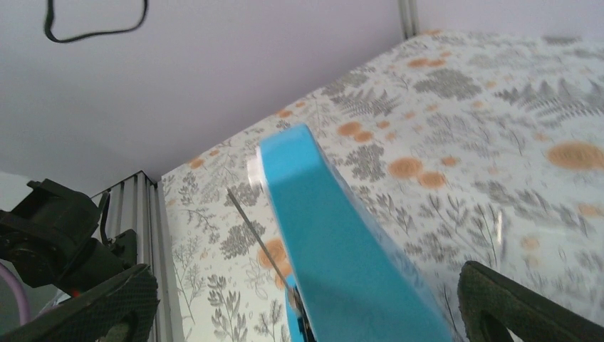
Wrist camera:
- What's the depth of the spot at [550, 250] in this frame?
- ~0.255 meters.
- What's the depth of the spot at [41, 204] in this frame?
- ~0.314 meters.
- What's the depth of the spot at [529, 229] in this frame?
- ~0.275 meters.
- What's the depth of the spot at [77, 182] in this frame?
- ~0.608 meters.
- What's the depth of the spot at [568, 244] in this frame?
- ~0.254 meters.
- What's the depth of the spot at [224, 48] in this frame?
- ~0.618 meters.
